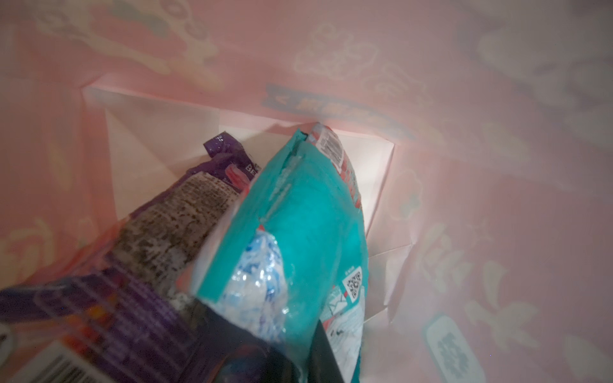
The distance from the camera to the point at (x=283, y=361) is 6cm.
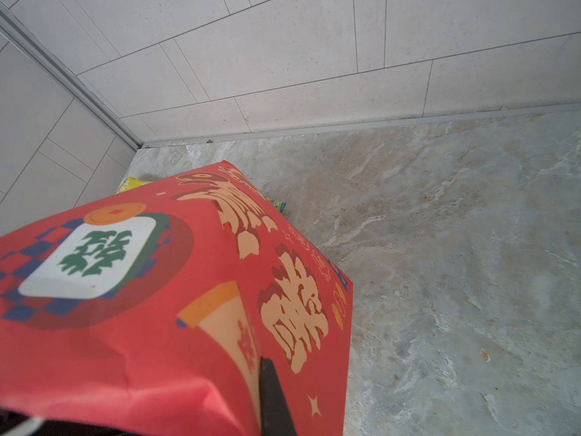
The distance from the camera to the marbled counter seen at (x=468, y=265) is 32cm.
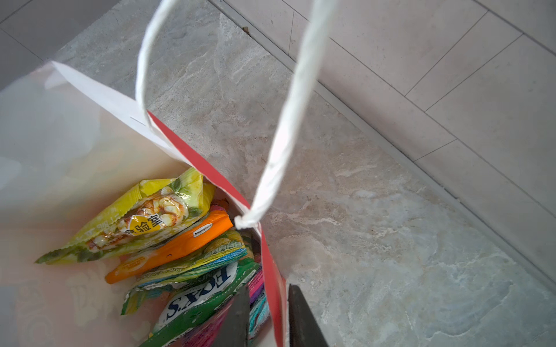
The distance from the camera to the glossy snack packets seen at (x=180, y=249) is 20cm.
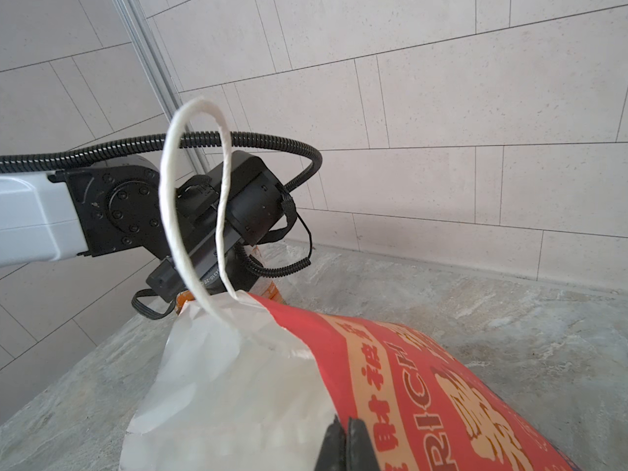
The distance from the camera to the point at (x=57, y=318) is 70cm.
